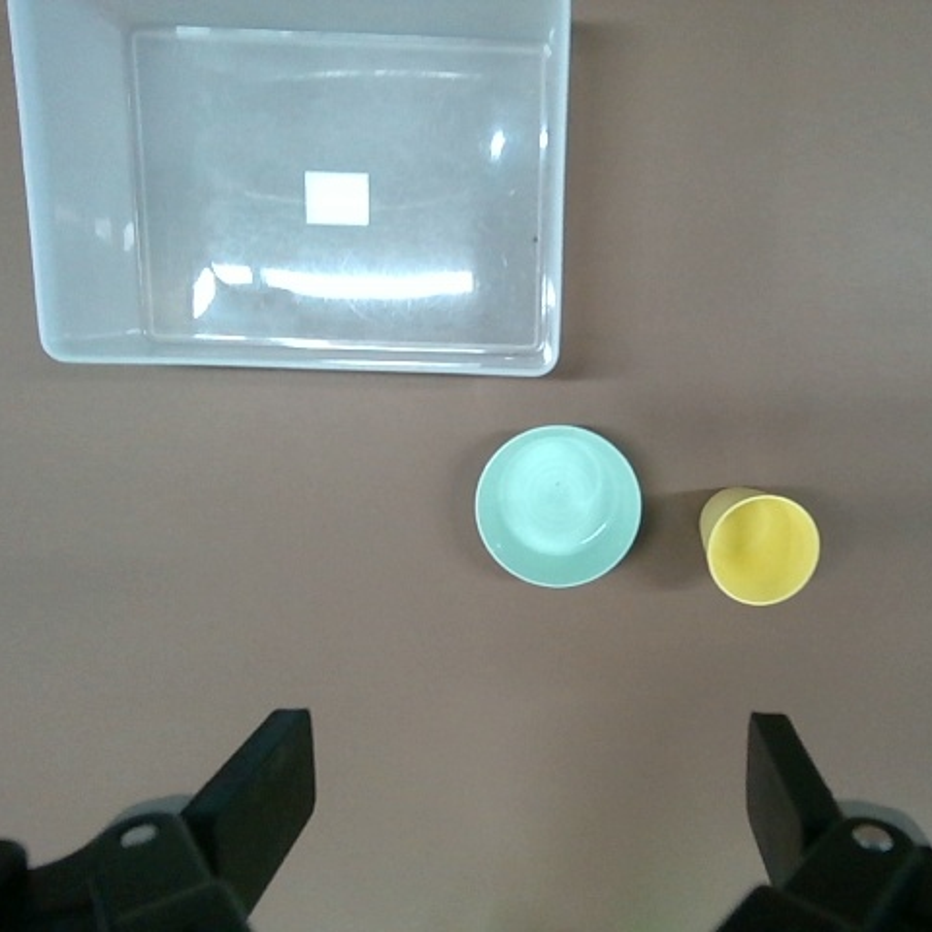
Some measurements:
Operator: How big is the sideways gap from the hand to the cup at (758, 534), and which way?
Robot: Right 14.9 centimetres
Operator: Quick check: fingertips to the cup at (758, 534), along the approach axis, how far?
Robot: 41.6 centimetres
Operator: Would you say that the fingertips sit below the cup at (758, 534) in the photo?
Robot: Yes
